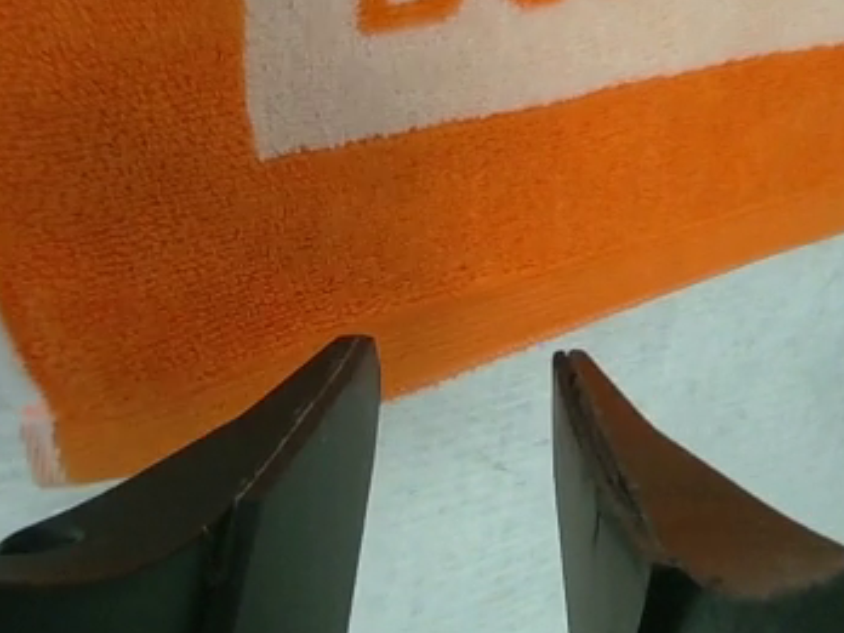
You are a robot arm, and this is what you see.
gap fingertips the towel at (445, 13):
7 cm
